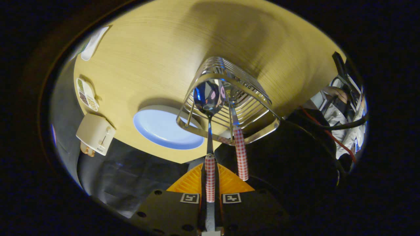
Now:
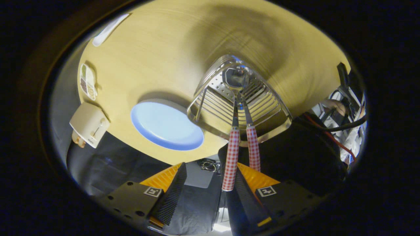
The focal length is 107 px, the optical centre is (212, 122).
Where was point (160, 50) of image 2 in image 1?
[150, 60]
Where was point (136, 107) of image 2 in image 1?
[137, 114]
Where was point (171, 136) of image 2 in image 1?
[174, 137]
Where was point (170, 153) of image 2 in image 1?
[175, 152]
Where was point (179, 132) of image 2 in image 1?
[181, 133]
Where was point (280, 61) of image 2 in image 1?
[270, 56]
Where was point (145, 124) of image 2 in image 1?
[148, 128]
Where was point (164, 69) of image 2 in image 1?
[157, 77]
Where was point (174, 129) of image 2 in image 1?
[176, 130]
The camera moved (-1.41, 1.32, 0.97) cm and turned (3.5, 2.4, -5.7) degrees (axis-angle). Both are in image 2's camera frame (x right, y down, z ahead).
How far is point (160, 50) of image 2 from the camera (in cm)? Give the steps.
Same point in image 1: (150, 60)
Lens distortion: too large to triangulate
Estimated depth ≈ 12.8 cm
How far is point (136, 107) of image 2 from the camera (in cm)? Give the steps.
Same point in image 1: (137, 114)
Lens distortion: too large to triangulate
Estimated depth ≈ 21.7 cm
